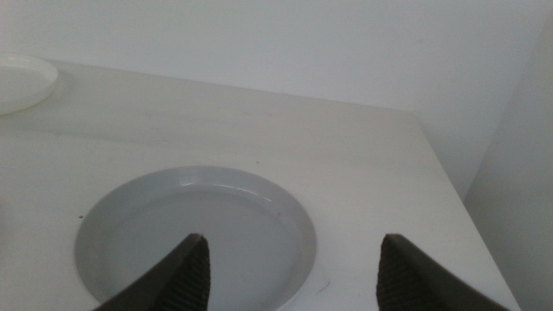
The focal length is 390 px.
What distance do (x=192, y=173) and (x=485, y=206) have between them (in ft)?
1.69

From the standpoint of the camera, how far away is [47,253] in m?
0.30

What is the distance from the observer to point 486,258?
0.37 metres

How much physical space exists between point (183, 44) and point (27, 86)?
220mm

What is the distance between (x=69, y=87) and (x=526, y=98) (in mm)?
660

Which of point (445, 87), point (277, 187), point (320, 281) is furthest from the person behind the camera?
point (445, 87)

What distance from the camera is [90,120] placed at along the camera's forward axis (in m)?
0.48

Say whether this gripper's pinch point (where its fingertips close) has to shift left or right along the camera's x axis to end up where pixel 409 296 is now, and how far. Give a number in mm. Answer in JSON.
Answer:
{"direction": "right", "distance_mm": 26}

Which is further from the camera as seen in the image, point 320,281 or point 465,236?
point 465,236

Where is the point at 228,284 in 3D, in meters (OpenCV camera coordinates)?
(-0.036, 0.098, 0.294)

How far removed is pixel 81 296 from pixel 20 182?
15.8 centimetres

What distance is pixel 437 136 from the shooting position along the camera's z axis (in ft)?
2.18

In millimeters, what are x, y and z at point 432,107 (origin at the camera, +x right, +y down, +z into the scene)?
(253, -76, 637)

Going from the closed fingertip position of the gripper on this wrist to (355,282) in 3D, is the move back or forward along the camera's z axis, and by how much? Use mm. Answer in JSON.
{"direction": "forward", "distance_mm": 198}

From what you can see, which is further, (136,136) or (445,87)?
(445,87)

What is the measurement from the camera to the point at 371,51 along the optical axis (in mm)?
594

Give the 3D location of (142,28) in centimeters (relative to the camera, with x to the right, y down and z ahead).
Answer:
(-20.3, -19.0, 59.3)

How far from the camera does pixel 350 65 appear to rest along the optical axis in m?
0.61

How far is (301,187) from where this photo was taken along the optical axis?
41.9 centimetres

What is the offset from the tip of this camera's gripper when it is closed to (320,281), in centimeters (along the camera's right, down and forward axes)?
(2.9, 6.9, 19.3)

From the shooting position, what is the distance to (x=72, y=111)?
0.49 metres

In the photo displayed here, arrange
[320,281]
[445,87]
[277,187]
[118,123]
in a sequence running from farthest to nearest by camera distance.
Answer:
[445,87]
[118,123]
[277,187]
[320,281]

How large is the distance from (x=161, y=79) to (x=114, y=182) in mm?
268

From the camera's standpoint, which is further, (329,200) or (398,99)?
(398,99)

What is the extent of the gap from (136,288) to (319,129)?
0.47m

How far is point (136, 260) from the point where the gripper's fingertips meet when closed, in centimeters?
22.1

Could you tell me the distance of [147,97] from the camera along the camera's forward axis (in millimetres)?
553
